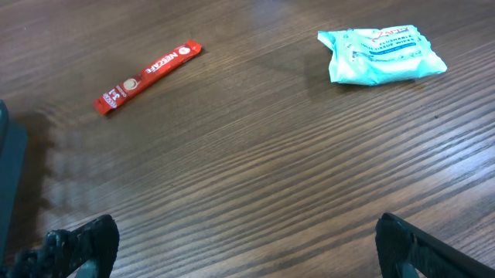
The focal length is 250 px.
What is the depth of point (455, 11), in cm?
33.0
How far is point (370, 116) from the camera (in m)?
0.265
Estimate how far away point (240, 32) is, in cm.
35.8
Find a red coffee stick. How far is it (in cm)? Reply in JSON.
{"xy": [148, 77], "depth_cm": 32.2}
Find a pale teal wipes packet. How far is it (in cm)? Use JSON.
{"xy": [383, 54], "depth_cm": 27.0}
